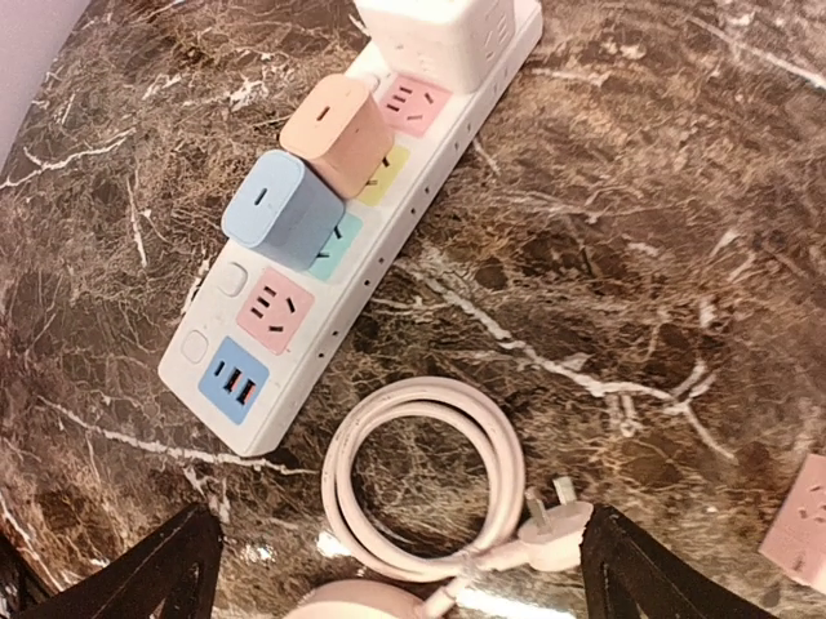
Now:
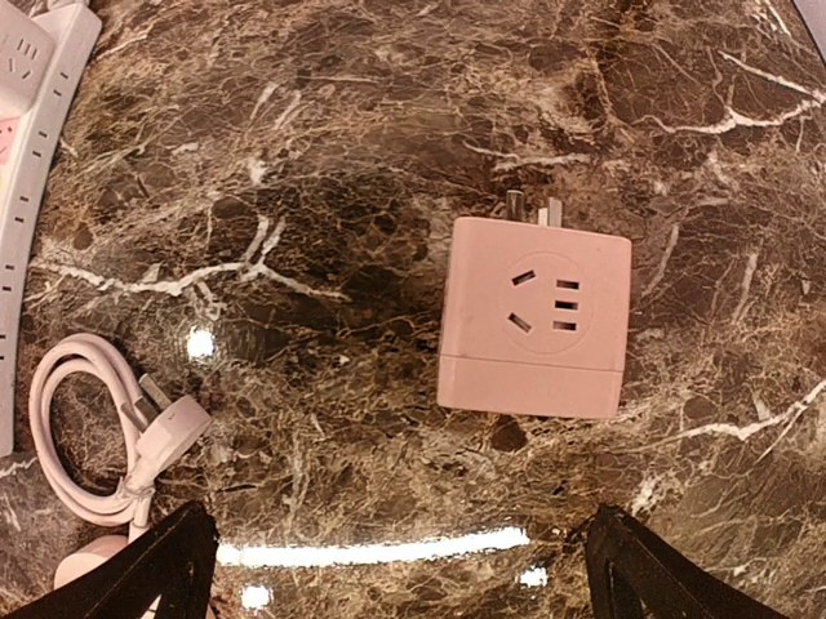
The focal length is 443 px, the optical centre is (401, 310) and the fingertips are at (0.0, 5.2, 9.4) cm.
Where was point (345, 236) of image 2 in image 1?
[751, 410]
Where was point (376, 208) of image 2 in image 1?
[778, 396]
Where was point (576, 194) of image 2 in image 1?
out of view
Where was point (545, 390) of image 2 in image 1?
out of view
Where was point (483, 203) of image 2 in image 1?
out of view
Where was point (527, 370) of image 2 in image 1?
out of view
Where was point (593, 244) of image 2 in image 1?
out of view
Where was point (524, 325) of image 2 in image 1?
out of view
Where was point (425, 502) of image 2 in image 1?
out of view
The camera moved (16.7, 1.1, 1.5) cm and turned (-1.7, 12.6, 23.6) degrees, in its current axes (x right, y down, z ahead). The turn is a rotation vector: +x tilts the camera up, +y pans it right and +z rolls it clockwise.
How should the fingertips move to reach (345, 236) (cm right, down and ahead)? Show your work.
Same point in image 1: (751, 410)
Lens distortion: too large to triangulate
Depth ~ 19.5 cm
Right of the camera = (x - centre x) * depth / focal length = (345 - 401) * 19.5 / 443 = -2.5 cm
Down from the camera = (y - centre y) * depth / focal length = (236 - 310) * 19.5 / 443 = -3.3 cm
Offset = (right, down, depth) - fingertips = (-2.5, -3.3, 19.5) - (0.0, 5.2, 9.4) = (-2.5, -8.5, 10.1) cm
Between the fingers? no
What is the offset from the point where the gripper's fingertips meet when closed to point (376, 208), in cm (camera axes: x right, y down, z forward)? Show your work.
Same point in image 1: (778, 396)
Lens distortion: too large to triangulate
Depth ~ 19.5 cm
Right of the camera = (x - centre x) * depth / focal length = (376 - 401) * 19.5 / 443 = -1.1 cm
Down from the camera = (y - centre y) * depth / focal length = (208 - 310) * 19.5 / 443 = -4.5 cm
Offset = (right, down, depth) - fingertips = (-1.1, -4.5, 19.5) - (0.0, 5.2, 9.4) = (-1.1, -9.7, 10.1) cm
Between the fingers? no
